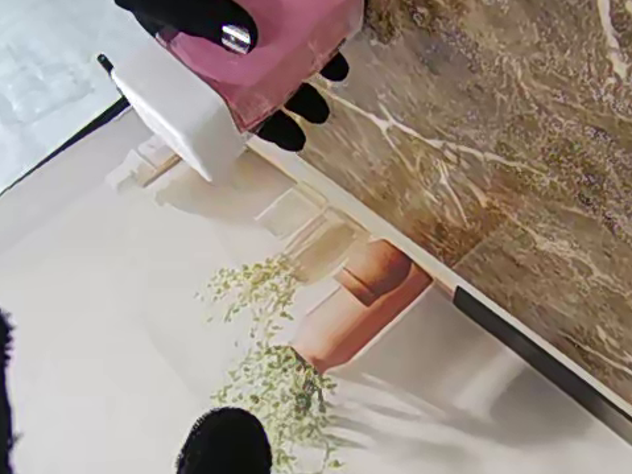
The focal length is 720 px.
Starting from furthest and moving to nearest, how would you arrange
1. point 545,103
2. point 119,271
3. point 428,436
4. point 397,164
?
point 119,271 > point 428,436 > point 397,164 > point 545,103

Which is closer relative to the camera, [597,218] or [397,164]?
[597,218]

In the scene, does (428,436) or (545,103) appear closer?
(545,103)

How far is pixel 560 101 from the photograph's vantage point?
0.32 m

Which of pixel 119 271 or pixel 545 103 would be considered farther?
pixel 119 271

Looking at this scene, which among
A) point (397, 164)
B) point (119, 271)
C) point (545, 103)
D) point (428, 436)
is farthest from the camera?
point (119, 271)

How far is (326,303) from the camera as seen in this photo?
0.72 metres

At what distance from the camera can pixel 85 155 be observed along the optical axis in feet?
3.67

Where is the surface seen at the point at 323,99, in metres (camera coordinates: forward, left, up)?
(0.554, -0.007, 0.100)

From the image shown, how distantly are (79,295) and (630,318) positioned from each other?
2.388 feet

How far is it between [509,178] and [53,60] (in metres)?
2.39

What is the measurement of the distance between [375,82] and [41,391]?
622mm

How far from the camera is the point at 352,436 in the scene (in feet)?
2.23

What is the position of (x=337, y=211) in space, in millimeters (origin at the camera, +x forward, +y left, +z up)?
(758, -23, 24)

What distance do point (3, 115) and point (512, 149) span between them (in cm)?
238.8

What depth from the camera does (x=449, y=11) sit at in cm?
34.8

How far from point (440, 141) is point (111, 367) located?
0.56m

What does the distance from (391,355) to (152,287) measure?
343 millimetres

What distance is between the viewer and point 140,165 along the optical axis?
1.05 metres

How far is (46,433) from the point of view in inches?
32.79

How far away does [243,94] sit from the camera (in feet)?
1.29

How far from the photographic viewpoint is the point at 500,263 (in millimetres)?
516

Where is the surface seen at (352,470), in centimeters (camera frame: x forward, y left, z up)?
(65.9, -3.6, -22.0)
